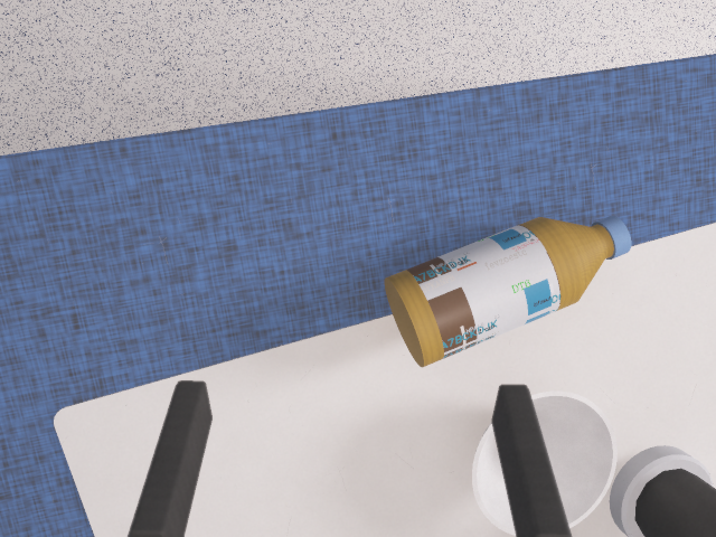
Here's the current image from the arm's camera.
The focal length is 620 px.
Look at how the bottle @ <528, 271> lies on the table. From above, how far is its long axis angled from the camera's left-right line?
20 degrees.
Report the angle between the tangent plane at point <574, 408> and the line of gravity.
33 degrees.
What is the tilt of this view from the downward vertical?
15 degrees.
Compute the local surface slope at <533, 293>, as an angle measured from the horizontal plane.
7 degrees.
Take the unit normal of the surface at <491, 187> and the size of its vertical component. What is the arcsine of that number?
90 degrees.
